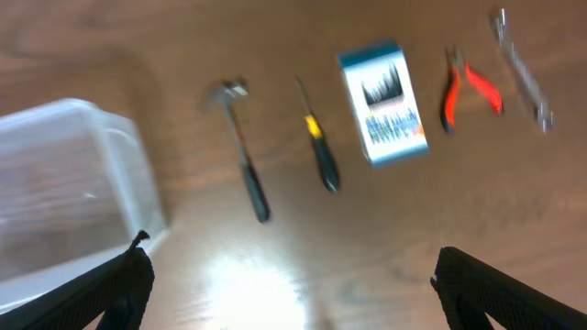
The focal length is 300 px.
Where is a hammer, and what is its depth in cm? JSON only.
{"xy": [225, 93], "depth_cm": 38.1}
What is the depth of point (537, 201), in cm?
40.7
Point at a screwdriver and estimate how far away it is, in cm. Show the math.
Position in the image: (326, 165)
Opposite edges: (301, 81), (334, 192)
Apparent size = sqrt((334 - 301)^2 + (192 - 81)^2) = 116 px
True size ≈ 14.9 cm
Depth = focal length * true size / apparent size = 300 * 14.9 / 116 = 38.5 cm
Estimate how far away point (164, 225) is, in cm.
39.3
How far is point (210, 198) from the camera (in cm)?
39.3
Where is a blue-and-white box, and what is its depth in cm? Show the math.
Position in the image: (376, 73)
Opposite edges: (368, 47), (398, 157)
Apparent size = sqrt((398 - 368)^2 + (157 - 47)^2) = 114 px
True size ≈ 14.7 cm
Depth = focal length * true size / apparent size = 300 * 14.7 / 114 = 38.7 cm
